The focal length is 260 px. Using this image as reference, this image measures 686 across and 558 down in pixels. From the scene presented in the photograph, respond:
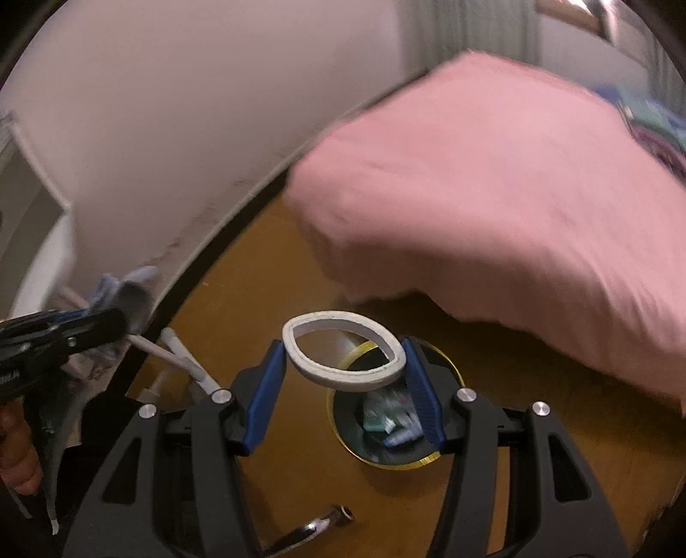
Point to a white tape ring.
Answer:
(343, 352)

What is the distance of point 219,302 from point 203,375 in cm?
29.7

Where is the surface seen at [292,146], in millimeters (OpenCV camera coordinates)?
(-247, -661, 1159)

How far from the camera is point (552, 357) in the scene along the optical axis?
0.576 meters

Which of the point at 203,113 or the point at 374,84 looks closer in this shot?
the point at 203,113

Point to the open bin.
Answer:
(343, 425)

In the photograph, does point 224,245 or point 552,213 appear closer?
point 552,213

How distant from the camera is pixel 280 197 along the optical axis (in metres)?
1.191

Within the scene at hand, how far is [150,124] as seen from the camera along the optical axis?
576mm

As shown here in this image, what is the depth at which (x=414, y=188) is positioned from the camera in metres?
0.425

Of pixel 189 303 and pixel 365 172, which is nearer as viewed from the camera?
pixel 365 172

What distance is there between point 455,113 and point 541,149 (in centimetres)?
26.0

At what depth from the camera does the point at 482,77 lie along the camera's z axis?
788 mm

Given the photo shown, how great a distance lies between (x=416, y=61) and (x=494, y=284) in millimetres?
2347

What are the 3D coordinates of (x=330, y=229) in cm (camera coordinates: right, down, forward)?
(-2.2, -9.7, 48.1)

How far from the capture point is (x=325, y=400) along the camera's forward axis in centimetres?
67.3

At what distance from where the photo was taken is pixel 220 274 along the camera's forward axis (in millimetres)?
1010

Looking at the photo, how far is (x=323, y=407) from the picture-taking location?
2.168 feet

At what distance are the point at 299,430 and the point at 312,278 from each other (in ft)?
1.630
